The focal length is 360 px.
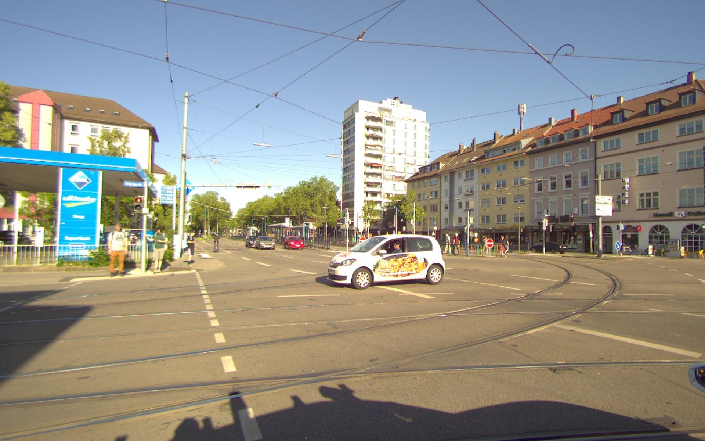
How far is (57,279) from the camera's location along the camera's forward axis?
1166cm

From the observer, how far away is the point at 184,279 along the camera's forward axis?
37.4 ft

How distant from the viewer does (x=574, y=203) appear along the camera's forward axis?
48.6 meters

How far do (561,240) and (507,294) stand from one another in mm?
48551

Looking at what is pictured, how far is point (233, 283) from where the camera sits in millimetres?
10165

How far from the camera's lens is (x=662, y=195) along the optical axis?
3959cm

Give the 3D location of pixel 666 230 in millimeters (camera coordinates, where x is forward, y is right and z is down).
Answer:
(39270, 33794, 769)

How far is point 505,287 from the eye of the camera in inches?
389

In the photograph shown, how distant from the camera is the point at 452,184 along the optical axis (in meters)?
70.6

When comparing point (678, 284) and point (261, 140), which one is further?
point (261, 140)

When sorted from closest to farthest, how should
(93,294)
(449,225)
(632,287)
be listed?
1. (93,294)
2. (632,287)
3. (449,225)

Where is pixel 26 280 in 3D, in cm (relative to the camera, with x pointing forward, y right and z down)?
(1127, -1024, 173)

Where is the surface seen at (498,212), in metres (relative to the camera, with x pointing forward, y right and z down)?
(60.32, 23.99, -1.61)

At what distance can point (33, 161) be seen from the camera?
17.7 meters

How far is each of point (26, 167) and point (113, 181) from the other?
17.9 ft

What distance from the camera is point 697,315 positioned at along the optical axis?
21.7ft

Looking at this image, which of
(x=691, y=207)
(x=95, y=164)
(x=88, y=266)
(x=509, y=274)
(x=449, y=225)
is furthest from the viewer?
(x=449, y=225)

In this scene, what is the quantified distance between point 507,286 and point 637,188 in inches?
1686

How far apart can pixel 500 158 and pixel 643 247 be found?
24.7 m

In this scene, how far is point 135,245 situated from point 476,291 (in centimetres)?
1506

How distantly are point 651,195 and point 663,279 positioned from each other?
123ft

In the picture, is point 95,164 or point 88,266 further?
point 95,164

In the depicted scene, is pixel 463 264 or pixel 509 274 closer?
pixel 509 274
